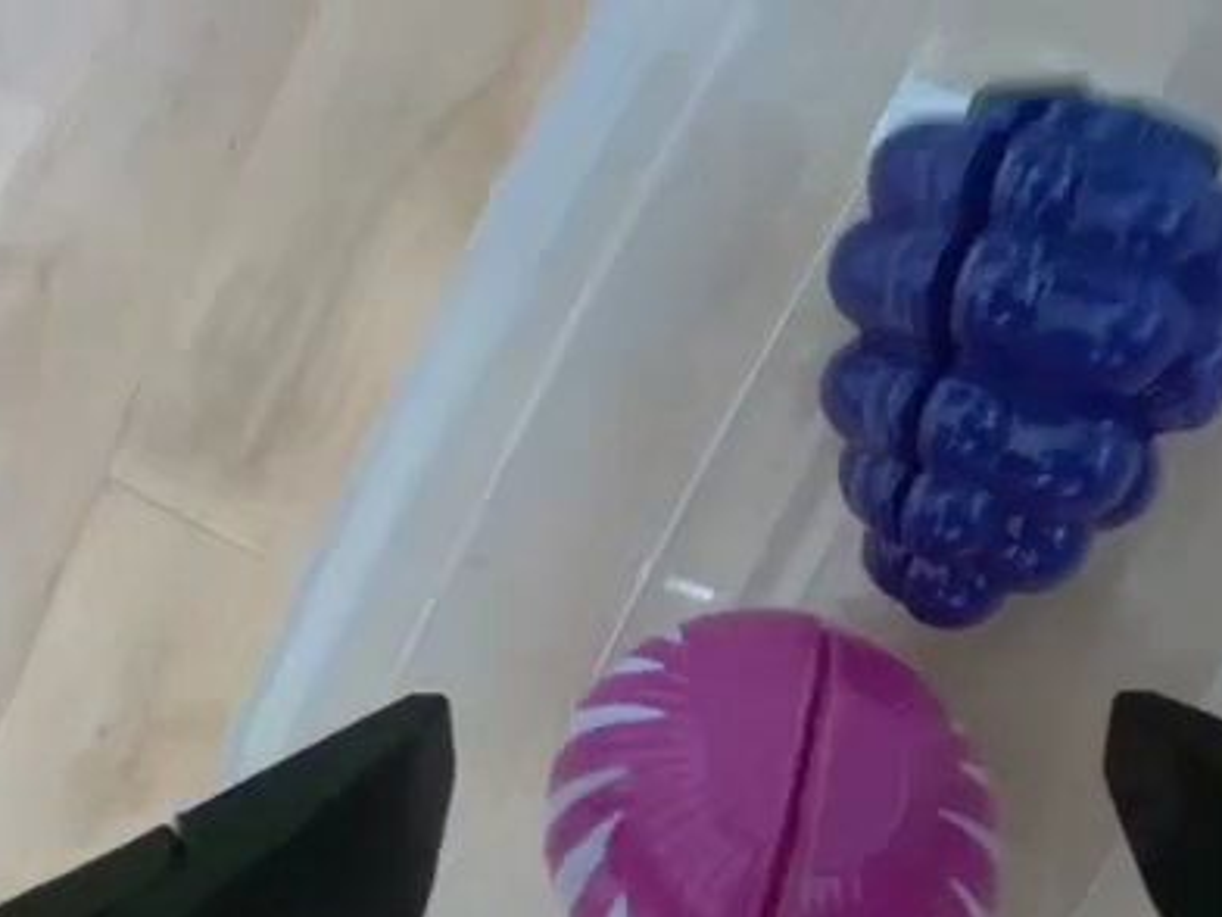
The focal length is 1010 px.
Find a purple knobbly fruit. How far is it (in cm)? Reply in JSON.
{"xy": [1067, 316], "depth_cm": 10.4}
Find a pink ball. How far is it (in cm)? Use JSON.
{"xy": [768, 840], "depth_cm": 10.0}
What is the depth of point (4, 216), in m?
0.192
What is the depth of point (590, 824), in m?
0.108
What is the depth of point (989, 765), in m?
0.145
